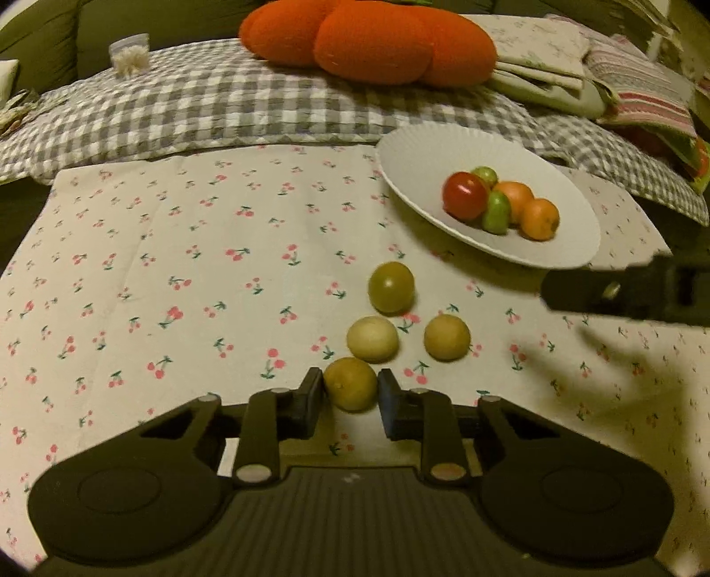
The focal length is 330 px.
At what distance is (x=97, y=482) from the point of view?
0.148ft

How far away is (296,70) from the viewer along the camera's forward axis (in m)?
0.329

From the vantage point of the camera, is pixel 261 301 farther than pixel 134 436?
Yes

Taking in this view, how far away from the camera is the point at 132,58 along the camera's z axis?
1.128 ft

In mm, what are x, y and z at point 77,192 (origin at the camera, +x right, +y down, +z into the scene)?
(-310, -121, 265)

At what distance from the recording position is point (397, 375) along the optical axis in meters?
0.181

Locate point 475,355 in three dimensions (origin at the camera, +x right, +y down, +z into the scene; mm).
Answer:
(77, 35, 193)

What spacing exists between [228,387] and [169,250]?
0.126 m

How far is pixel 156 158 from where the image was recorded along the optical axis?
303 millimetres

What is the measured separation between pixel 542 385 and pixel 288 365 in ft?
0.514

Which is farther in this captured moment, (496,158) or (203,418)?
(496,158)

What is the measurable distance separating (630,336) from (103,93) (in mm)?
680

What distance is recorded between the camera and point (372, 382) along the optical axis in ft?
0.490

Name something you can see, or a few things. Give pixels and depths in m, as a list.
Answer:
- tablecloth [177,266]: 0.217 m

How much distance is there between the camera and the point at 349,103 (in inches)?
12.58

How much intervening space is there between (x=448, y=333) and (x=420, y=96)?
1.027 ft

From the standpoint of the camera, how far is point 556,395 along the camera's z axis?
0.576 feet

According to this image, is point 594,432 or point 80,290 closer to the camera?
point 594,432
